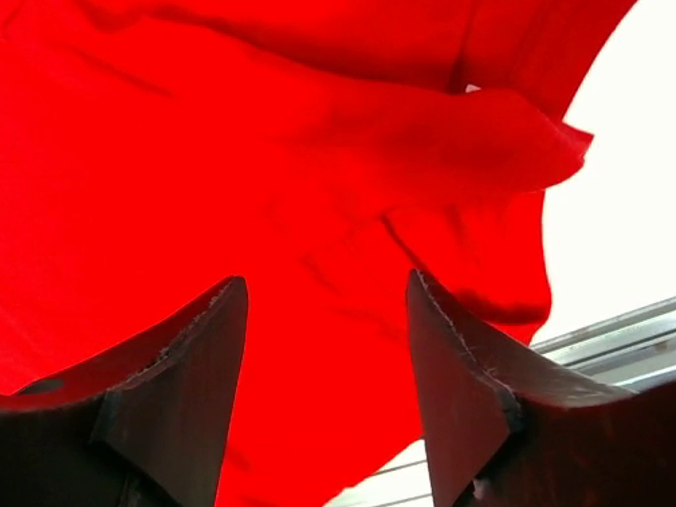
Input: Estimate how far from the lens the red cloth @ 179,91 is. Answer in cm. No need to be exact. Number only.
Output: 21
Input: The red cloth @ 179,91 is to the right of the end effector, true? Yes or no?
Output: no
